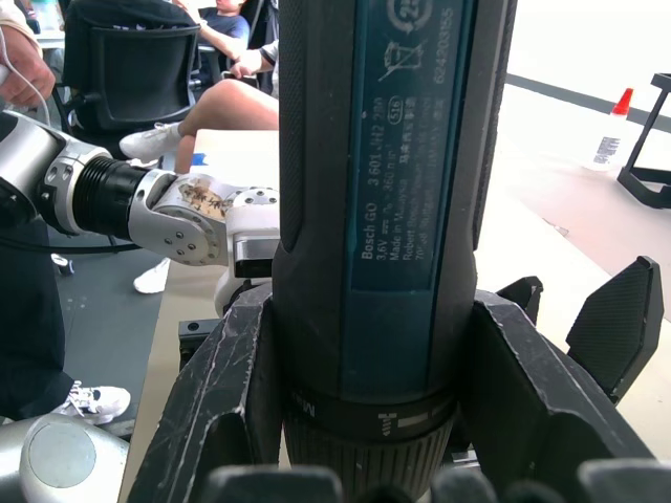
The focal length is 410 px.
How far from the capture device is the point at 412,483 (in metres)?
0.08

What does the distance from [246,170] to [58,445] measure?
34.8cm

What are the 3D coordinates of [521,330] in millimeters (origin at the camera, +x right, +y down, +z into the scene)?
(30, 12, 68)

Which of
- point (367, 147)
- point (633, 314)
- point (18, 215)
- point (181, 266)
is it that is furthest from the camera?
point (181, 266)

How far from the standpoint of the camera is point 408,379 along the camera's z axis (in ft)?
0.23

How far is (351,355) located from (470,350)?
2.3 centimetres

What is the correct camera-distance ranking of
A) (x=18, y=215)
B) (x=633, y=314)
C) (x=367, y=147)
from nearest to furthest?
(x=367, y=147) < (x=633, y=314) < (x=18, y=215)

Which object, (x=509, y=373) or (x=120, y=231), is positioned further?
(x=120, y=231)

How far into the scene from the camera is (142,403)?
22.6cm

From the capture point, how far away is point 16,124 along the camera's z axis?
26.6 centimetres

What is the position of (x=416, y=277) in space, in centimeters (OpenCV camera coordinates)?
(1.2, 0.3, 6.4)

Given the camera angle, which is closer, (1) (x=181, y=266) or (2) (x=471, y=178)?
(2) (x=471, y=178)

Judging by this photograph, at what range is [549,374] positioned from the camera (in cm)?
6.0

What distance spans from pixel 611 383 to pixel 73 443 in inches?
14.47

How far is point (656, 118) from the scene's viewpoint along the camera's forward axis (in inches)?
21.12

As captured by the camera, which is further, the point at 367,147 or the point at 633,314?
the point at 633,314

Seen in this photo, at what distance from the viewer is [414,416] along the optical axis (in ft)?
0.24

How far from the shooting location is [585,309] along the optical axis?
0.16 m

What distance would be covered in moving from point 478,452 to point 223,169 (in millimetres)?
506

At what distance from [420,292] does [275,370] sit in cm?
3.1

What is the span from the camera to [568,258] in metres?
0.40

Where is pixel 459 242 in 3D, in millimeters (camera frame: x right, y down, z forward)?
(19, -2, 64)
